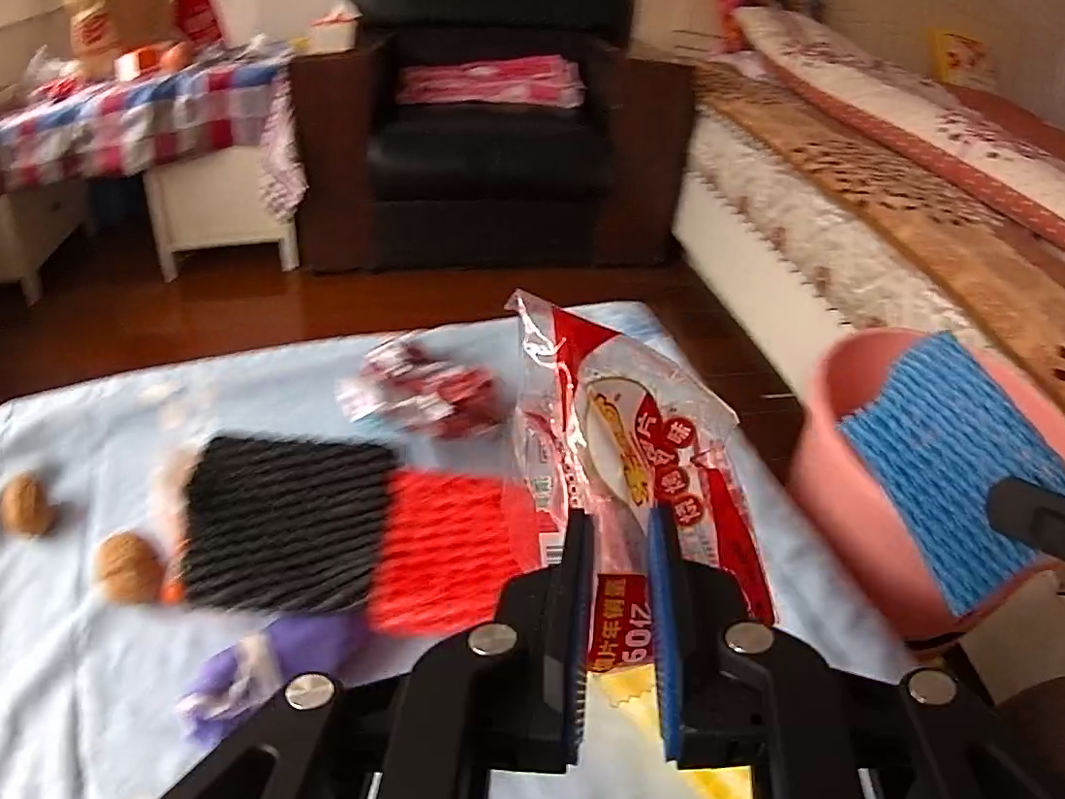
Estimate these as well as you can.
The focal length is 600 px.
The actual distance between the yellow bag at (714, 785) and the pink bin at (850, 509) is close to 18 cm.
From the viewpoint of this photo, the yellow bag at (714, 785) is 18 cm away.
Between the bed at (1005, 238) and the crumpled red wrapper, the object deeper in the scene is the bed.
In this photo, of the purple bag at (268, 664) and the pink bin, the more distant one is the pink bin.
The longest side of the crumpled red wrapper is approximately 8 cm.
